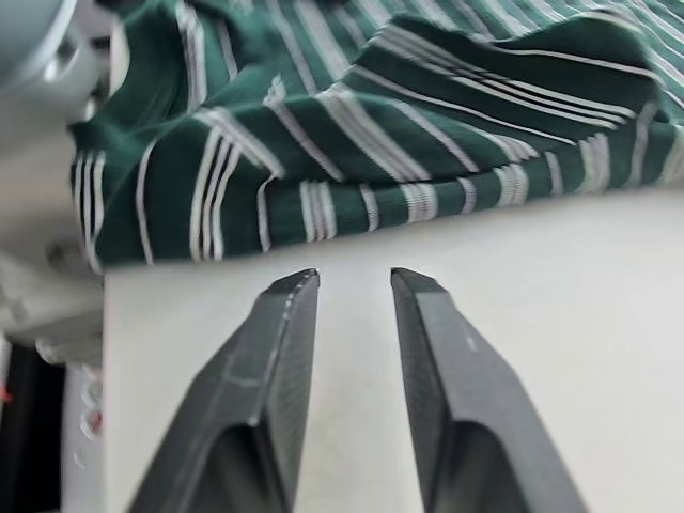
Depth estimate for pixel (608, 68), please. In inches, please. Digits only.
5.6
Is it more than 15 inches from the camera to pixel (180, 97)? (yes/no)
No
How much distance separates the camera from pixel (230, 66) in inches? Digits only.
6.5
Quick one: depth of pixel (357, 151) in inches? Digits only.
5.4
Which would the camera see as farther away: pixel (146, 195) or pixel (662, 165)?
pixel (662, 165)
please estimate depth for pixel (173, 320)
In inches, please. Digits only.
4.8
